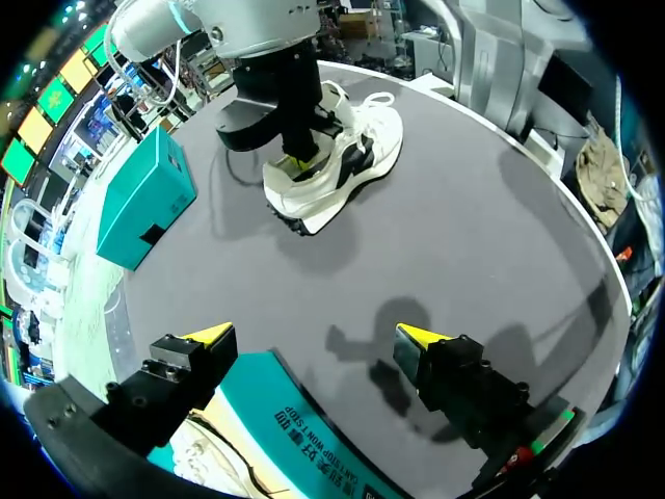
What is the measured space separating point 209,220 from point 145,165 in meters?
0.491

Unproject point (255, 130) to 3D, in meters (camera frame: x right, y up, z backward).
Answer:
(-0.061, 0.102, -0.163)

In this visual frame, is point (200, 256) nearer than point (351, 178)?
No

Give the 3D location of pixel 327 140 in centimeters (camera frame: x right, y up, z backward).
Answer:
(0.3, 14.5, -27.1)

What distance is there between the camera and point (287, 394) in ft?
0.740

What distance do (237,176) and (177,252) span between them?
218 millimetres

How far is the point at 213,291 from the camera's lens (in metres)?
0.348

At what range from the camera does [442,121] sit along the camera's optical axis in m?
0.375

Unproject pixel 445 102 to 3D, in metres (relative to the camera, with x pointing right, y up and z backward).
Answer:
(0.300, 0.367, -0.399)

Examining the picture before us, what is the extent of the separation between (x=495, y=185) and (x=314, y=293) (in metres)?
0.362

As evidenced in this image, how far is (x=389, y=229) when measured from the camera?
0.313 meters

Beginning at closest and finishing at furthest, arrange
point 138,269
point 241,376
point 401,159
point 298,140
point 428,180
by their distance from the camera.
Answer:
point 241,376 → point 298,140 → point 428,180 → point 401,159 → point 138,269

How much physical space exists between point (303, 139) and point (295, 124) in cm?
4.4

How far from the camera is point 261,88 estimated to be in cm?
15.6

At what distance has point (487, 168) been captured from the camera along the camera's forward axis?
307mm

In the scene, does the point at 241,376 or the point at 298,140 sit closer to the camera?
the point at 241,376

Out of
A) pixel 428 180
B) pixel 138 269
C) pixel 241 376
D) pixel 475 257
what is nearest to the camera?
pixel 241 376

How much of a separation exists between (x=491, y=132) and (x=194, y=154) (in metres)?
0.815

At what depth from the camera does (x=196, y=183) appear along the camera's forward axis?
483mm

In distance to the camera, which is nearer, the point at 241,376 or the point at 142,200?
the point at 241,376

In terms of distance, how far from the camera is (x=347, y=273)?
304 mm

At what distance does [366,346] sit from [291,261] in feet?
0.543

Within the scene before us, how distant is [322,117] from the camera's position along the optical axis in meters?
0.198
